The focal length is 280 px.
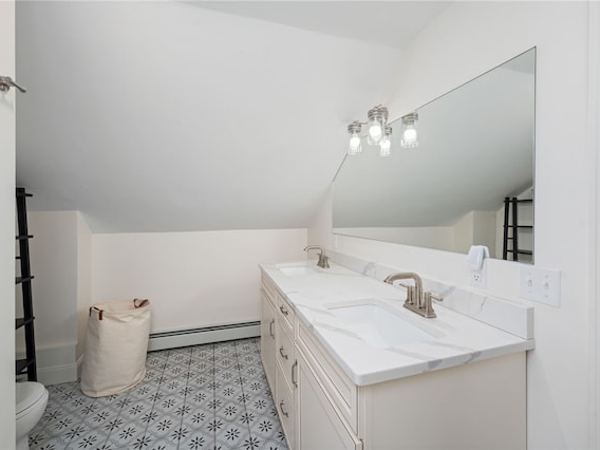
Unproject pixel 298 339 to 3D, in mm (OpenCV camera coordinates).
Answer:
(-8, 528, 1270)

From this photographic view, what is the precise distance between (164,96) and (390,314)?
1.67 meters

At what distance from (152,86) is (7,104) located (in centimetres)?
63

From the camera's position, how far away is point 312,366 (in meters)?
1.08

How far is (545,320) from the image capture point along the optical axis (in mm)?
905

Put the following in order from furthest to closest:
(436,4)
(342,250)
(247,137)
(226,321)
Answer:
(226,321) > (342,250) > (247,137) > (436,4)

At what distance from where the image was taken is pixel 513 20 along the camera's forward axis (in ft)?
3.32

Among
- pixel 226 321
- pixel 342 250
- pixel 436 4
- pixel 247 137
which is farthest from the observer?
pixel 226 321

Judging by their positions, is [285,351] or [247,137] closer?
[285,351]

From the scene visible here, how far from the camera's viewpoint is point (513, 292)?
1010 millimetres

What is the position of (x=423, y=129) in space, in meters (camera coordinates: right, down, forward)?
(0.66, -0.51, 1.48)

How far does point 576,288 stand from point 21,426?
2.29 m

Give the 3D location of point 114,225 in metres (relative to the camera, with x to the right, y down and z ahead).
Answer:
(-1.61, 0.01, 2.39)

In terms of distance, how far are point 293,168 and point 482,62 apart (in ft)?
4.35

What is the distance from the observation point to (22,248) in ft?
5.83

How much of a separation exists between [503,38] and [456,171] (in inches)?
21.4

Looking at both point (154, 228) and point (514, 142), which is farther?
point (154, 228)

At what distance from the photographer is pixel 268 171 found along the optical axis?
2154 millimetres

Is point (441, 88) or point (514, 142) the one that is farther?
point (441, 88)

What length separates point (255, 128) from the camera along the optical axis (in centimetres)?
182

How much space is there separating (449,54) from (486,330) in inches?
48.5

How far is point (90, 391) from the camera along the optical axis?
196cm

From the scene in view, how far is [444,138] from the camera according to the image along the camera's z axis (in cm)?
139
